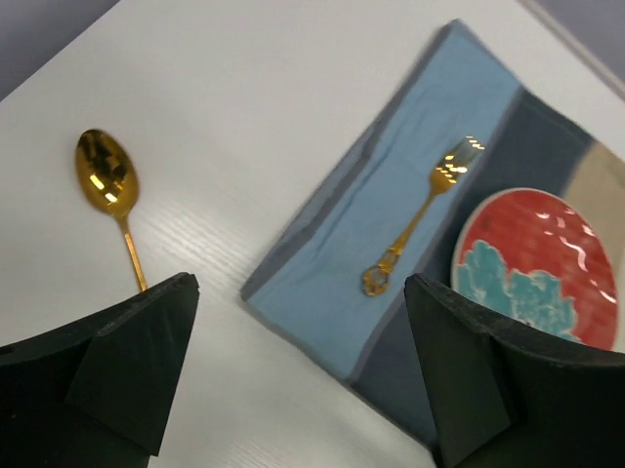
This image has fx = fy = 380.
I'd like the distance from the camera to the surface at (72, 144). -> Roughly 30.0cm from the viewpoint.
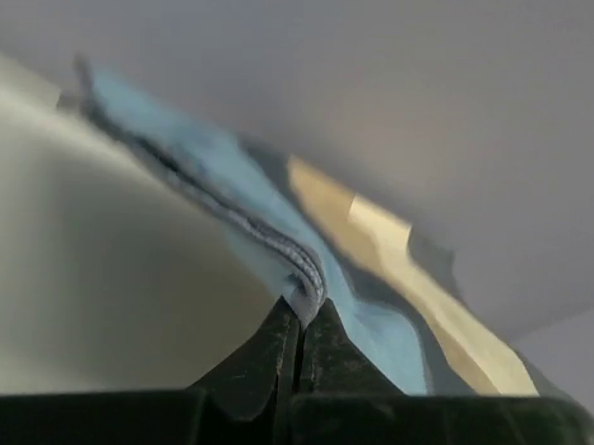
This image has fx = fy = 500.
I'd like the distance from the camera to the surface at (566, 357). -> Roughly 89.7cm from the viewpoint.
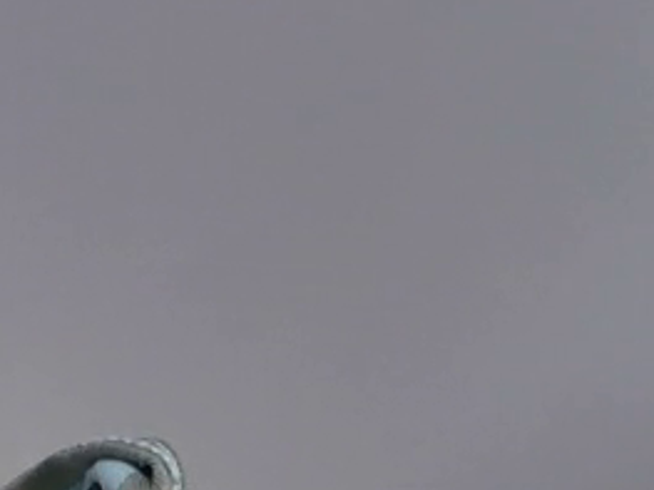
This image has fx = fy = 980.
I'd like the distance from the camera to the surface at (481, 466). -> Roughly 82.0cm from the viewpoint.
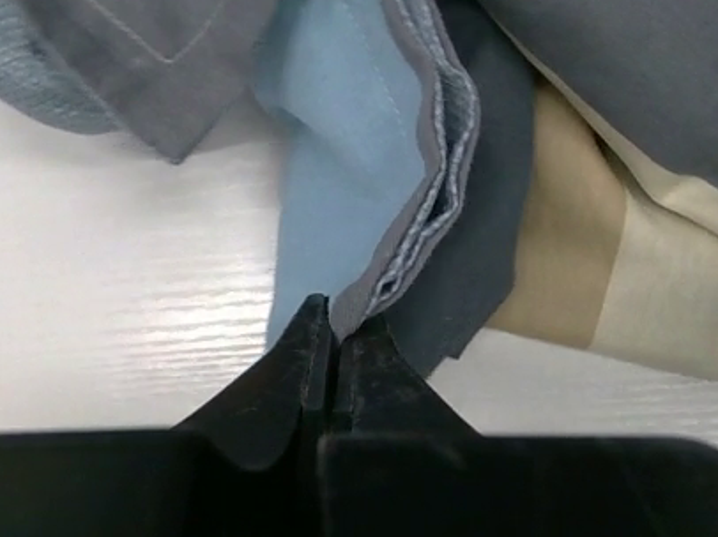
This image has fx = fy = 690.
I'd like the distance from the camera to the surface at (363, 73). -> Roughly 16.4cm from the viewpoint.
